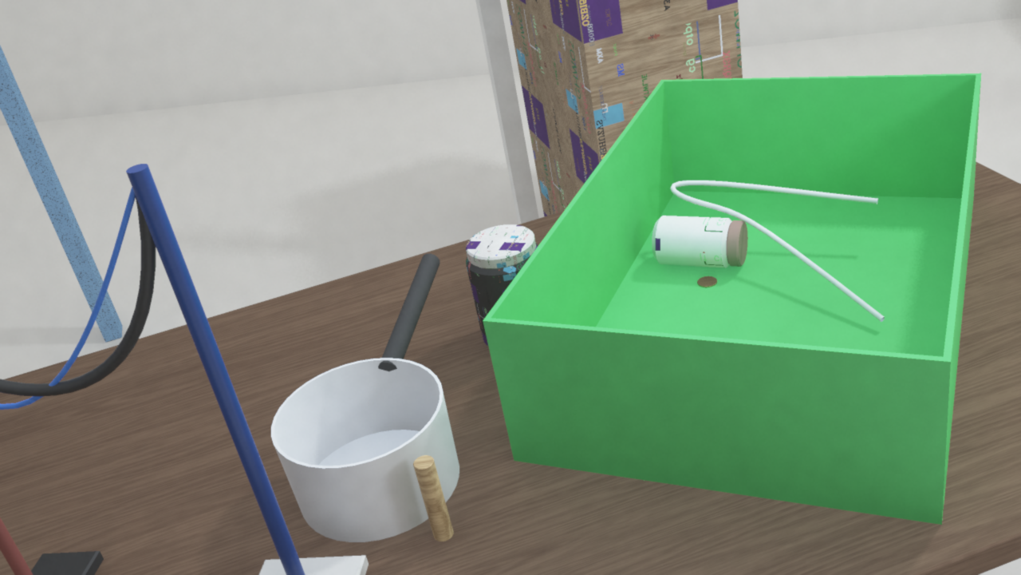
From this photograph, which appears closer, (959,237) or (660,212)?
(959,237)

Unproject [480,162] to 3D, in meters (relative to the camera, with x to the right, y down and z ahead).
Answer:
(-0.103, -0.432, 3.535)

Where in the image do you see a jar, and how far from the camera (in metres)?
(699,241), 1.249 metres

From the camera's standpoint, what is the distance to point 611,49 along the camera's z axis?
2.184 m

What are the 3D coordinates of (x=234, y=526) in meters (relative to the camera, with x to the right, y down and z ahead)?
(-0.276, 0.239, 1.022)

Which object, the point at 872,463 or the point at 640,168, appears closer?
the point at 872,463

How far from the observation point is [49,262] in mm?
3443

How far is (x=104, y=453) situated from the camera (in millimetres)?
1170

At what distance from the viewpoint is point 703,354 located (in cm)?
87.0

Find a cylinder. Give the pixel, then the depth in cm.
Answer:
[433,497], 92.6 cm

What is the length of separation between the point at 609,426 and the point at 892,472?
0.250m

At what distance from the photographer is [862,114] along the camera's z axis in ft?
4.311

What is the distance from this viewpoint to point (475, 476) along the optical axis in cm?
102.5

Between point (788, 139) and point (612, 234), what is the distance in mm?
310

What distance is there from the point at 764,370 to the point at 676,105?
641 mm

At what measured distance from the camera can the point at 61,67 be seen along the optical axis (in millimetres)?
4690

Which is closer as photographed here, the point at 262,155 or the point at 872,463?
the point at 872,463

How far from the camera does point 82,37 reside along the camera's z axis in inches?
180.69

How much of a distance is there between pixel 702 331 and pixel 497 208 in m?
2.070
